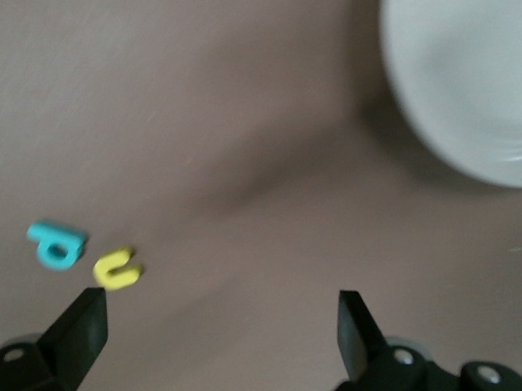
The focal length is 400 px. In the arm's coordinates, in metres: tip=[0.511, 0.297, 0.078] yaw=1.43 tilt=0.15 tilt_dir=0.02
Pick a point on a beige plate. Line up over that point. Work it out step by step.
Beige plate: at (473, 83)
Where the gripper would land: (229, 215)
Error right in the picture ≈ 0.141 m
Error up in the picture ≈ 0.082 m
Picture right, in the arm's axes = (cos(yaw), sin(yaw)) = (cos(1.43), sin(1.43)) = (0.140, 0.990)
Picture up, in the arm's axes = (-sin(yaw), cos(yaw)) = (-0.990, 0.140)
Move = error right × picture right + error up × picture up = 0.141 × (0.140, 0.990) + 0.082 × (-0.990, 0.140) = (-0.061, 0.151) m
Goal = tip + move = (0.511, 0.297) + (-0.061, 0.151) = (0.450, 0.448) m
Distance to move = √((-0.061)² + 0.151²) = 0.163 m
Already lined up (within 0.02 m)? 0.163 ≥ 0.02, so no
